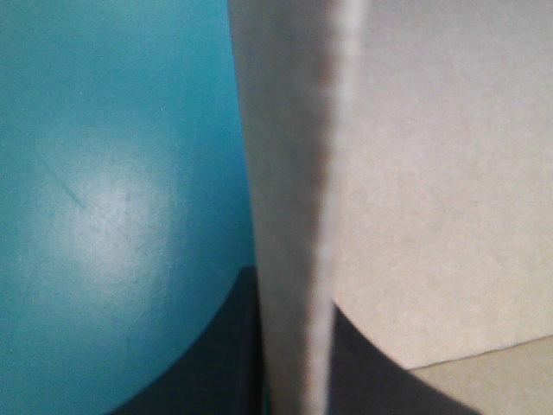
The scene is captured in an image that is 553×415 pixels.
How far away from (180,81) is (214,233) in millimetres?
94

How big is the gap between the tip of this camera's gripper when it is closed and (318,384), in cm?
5.8

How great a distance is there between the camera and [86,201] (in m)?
0.262

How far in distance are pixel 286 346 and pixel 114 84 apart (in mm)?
230

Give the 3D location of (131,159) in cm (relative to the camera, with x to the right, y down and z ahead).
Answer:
(-8.5, -1.6, 25.9)

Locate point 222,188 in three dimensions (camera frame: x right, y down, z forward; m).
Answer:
(-0.031, 0.001, 0.259)

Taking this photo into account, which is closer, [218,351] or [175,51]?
[218,351]

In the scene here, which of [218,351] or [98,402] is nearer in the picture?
[218,351]

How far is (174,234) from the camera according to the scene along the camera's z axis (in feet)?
0.854

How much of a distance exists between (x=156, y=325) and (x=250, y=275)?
0.581ft

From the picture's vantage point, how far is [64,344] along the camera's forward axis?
26.5 cm

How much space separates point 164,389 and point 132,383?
232mm

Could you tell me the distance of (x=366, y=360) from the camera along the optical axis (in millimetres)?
73

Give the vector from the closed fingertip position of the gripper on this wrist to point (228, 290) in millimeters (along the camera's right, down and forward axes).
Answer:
(-29, 33, 144)

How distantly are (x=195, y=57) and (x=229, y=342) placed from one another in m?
0.209

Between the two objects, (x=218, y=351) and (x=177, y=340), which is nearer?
(x=218, y=351)

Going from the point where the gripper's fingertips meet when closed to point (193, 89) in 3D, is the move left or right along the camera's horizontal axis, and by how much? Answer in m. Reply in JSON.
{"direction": "left", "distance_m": 0.050}

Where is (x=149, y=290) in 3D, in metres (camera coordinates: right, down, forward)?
(-0.075, 0.063, 0.262)

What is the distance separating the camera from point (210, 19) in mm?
253

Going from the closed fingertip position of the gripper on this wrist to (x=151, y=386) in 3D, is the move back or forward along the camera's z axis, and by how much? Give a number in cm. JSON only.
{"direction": "back", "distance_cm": 5.4}

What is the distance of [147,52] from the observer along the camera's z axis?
0.256 meters

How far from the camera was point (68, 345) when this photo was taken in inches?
10.44

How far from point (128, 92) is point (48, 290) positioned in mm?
131

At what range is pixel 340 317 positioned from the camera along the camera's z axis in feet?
0.287

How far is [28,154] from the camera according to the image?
26.2 cm
